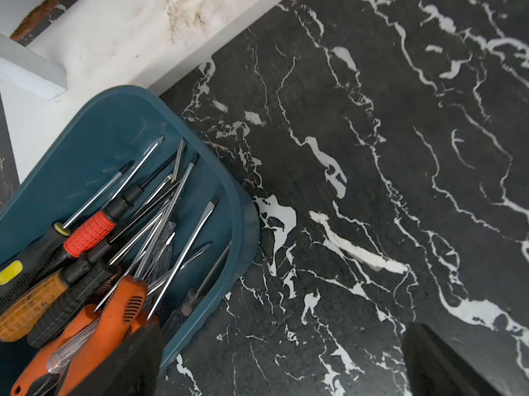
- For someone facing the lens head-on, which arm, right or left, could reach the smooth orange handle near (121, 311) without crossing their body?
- Right
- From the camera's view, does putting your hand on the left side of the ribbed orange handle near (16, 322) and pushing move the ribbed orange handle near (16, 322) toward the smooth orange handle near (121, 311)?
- Yes
